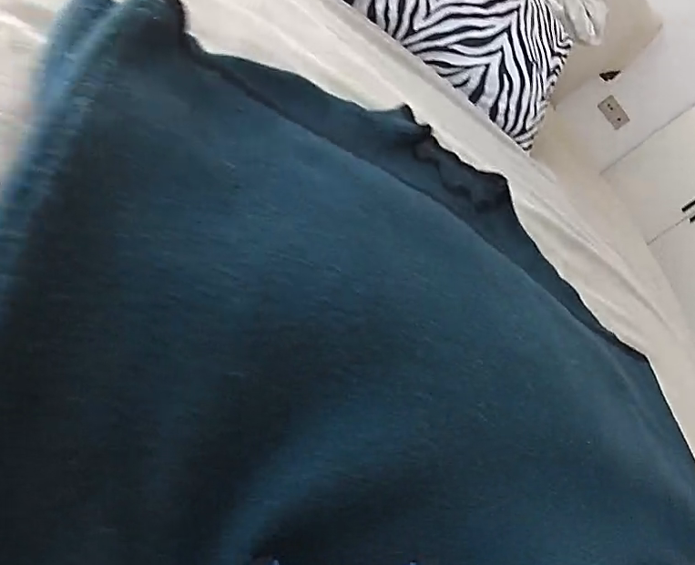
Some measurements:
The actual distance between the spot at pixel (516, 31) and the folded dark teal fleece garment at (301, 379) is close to 819 millimetres.
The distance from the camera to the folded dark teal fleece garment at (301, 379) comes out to 145 millimetres.
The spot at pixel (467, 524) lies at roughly 162 millimetres from the camera.
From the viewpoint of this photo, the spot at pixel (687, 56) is 1987 millimetres away.
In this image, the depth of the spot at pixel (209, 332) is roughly 133 millimetres.
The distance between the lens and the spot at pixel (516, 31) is 788 millimetres.
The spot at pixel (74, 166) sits 129 millimetres from the camera.
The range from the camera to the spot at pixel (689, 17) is 1857 millimetres.
